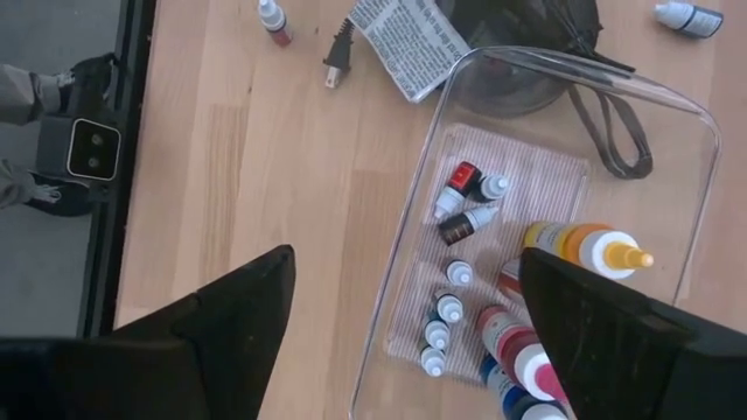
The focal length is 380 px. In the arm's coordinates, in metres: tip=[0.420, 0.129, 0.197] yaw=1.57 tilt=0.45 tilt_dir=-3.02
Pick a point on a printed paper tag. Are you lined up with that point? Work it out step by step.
Printed paper tag: pixel (402, 42)
Going straight down, the gripper lands at: (398, 254)
Error right in the image: about 0.003 m
Error up in the image: about 0.159 m
Image right, in the arm's axes = (cos(yaw), sin(yaw)) = (cos(1.57), sin(1.57)) = (0.001, 1.000)
Image up, in the arm's axes = (-sin(yaw), cos(yaw)) = (-1.000, 0.001)
Move = error right * image right + error up * image up = 0.003 * (0.001, 1.000) + 0.159 * (-1.000, 0.001) = (-0.159, 0.003) m
New position = tip + move = (0.420, 0.129) + (-0.159, 0.003) = (0.261, 0.132) m
Distance to move = sqrt((-0.159)^2 + 0.003^2) = 0.159 m
Lined up (within 0.02 m)? 0.159 >= 0.02, so no
